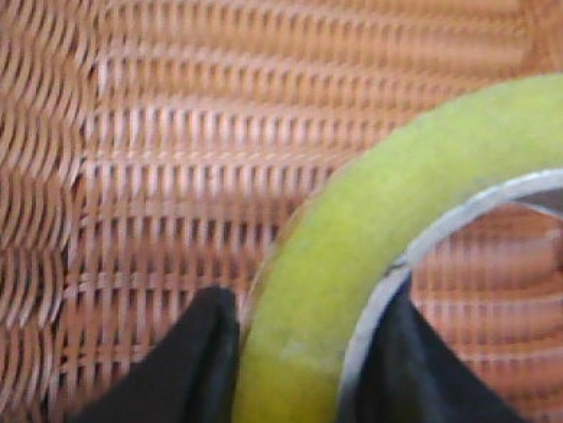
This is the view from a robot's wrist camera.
Could you figure out which of the spot at pixel (x=441, y=28) and the spot at pixel (x=95, y=377) is farther away?
Answer: The spot at pixel (x=441, y=28) is farther.
Could you figure out which of the spot at pixel (x=46, y=299) and the spot at pixel (x=380, y=100) is farther away?
Answer: The spot at pixel (x=380, y=100) is farther.
Could you figure out which of the spot at pixel (x=77, y=26) and the spot at pixel (x=273, y=326) is farther away?
Answer: The spot at pixel (x=77, y=26) is farther.
What's the camera depth reading for the spot at pixel (x=204, y=237) (metres)?
Answer: Approximately 0.240 metres.
